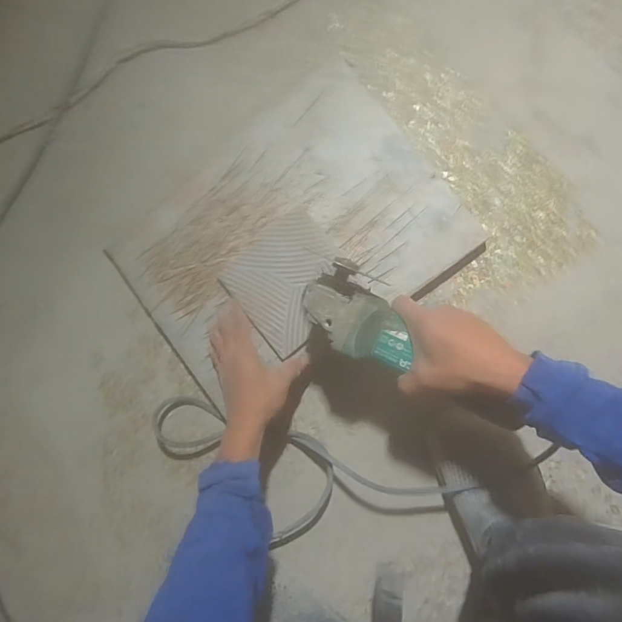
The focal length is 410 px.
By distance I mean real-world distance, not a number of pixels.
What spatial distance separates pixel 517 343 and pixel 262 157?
425 mm

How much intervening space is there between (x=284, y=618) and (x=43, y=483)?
416 mm

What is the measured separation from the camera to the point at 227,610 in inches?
13.10

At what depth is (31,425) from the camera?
64.2cm

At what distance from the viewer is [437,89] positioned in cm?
56.0

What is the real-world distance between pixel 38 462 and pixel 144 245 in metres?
0.382

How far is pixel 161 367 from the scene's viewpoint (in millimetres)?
605

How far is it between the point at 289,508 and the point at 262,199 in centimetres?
42.2

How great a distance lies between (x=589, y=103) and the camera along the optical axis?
0.528 metres

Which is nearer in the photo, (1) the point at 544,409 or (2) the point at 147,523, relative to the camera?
(1) the point at 544,409

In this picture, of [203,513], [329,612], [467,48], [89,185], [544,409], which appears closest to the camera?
[544,409]

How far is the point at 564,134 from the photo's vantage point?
53.1cm

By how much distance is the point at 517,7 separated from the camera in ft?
1.772

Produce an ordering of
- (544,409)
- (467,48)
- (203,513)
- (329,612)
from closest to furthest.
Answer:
(544,409) < (203,513) < (329,612) < (467,48)

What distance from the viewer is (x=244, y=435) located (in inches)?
17.13

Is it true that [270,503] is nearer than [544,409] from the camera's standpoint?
No

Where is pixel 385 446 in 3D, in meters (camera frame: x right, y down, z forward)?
(0.100, 0.181, 0.548)

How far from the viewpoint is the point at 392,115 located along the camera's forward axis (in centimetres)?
56.0

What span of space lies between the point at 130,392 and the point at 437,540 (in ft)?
1.552

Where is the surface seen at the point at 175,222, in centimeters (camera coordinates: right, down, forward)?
(-19.2, -12.4, 57.7)

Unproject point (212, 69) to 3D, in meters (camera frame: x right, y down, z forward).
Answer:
(-0.147, -0.358, 0.607)

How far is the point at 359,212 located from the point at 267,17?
32.6 cm

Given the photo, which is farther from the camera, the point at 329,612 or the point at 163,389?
the point at 163,389
